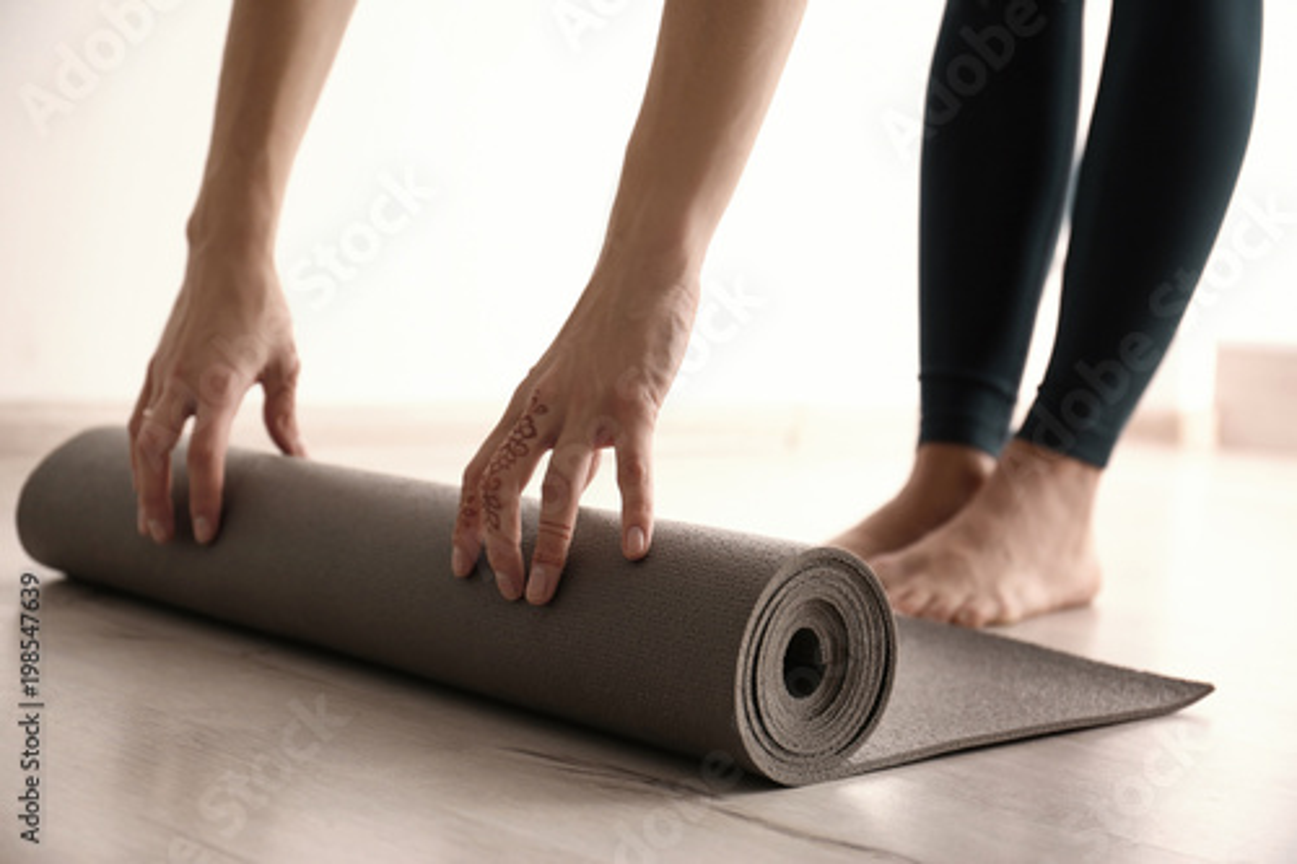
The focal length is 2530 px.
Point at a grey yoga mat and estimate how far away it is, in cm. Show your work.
Position in the image: (600, 636)
Endpoints: (19, 502), (1191, 699)
Size in the image = √((1191 - 19)² + (699 - 502)²) = 1188 px
Actual size ≈ 60.0 cm
Depth = focal length · actual size / size in the image = 2530 · 60.0 / 1188 = 127.8 cm
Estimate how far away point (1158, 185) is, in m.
1.63
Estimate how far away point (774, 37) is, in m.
1.28
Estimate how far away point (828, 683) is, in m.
1.23
